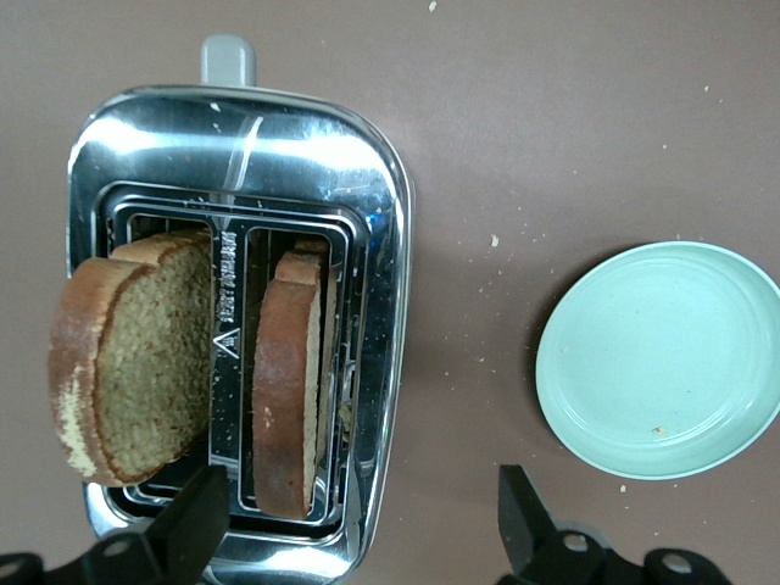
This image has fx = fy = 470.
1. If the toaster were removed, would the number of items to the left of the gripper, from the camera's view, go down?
yes
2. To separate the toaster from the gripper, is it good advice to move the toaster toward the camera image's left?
yes
